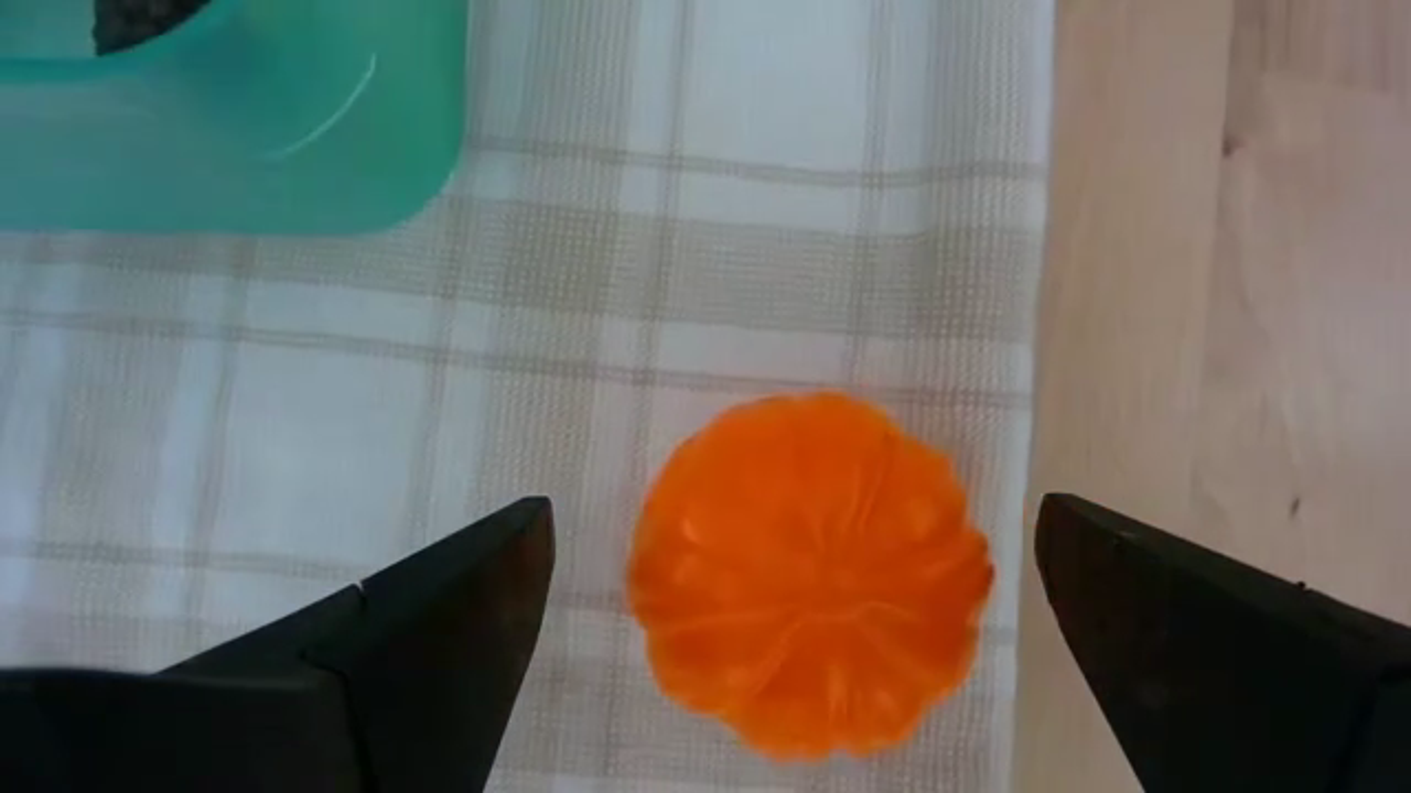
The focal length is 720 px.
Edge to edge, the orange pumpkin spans 4.9 centimeters.
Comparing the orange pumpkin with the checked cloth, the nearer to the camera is the orange pumpkin.
